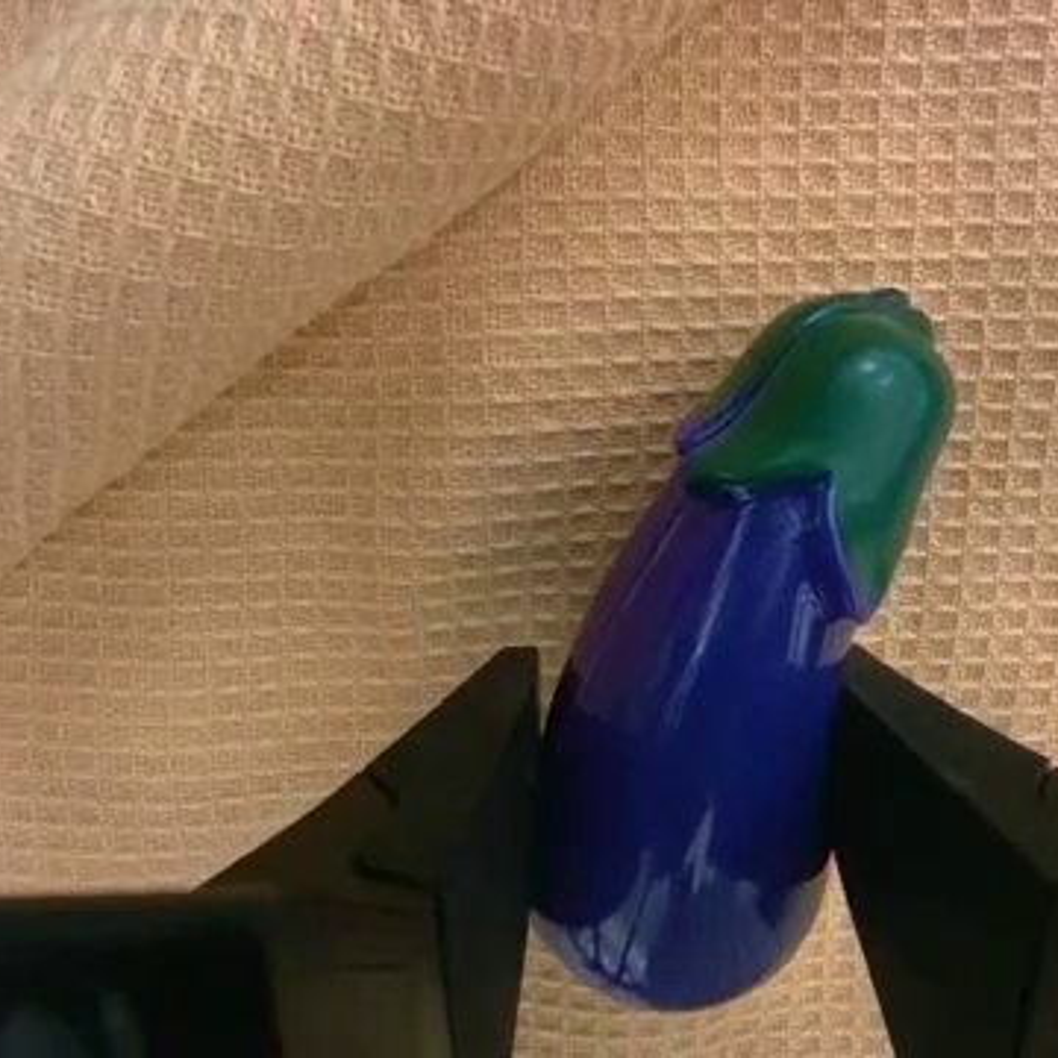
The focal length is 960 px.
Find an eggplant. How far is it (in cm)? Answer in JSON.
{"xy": [680, 836], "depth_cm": 8.6}
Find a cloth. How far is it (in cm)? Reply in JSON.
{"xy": [104, 559], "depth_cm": 11.2}
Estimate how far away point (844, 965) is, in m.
0.13
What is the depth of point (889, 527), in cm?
9.0
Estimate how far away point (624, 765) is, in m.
0.09
